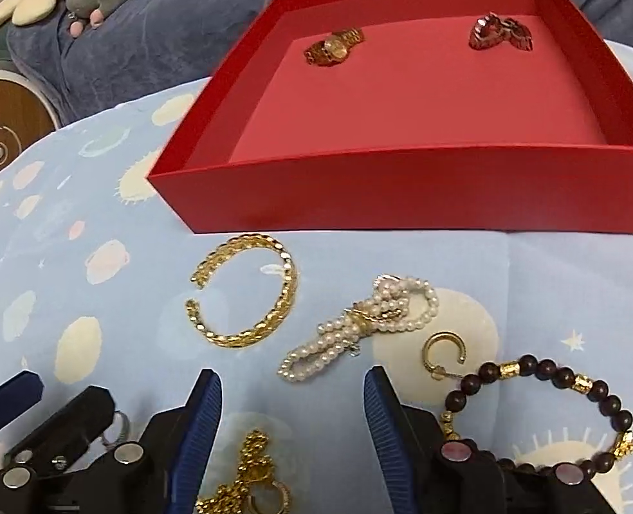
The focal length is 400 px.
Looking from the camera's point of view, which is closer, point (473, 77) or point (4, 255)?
point (473, 77)

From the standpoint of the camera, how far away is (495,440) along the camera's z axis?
120mm

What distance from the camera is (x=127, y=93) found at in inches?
35.94

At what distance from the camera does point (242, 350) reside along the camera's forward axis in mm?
172

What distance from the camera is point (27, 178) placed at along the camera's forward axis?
37.1cm

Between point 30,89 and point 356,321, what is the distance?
1.245 m

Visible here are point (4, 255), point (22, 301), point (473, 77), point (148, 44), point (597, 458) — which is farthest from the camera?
point (148, 44)

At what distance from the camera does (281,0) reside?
1.014 feet

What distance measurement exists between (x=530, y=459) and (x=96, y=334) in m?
0.229

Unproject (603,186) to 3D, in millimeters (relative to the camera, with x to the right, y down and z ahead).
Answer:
(113, -29, 124)

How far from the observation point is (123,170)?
0.991ft

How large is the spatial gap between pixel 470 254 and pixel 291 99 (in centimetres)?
18.2

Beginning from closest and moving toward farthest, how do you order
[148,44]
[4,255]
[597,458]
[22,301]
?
[597,458]
[22,301]
[4,255]
[148,44]

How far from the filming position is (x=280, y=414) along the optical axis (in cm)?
15.0

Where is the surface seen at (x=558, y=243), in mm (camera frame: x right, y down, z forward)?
(108, -7, 153)

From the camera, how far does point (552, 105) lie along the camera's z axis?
19.6cm

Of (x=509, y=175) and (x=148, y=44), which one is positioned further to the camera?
(x=148, y=44)

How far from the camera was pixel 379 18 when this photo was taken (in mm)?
306

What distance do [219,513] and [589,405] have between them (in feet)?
0.491

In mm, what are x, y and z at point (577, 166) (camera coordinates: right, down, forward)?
(98, -34, 122)

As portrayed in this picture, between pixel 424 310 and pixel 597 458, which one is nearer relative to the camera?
pixel 597 458

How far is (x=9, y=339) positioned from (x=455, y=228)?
1.032 ft

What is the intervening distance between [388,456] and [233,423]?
0.285 ft
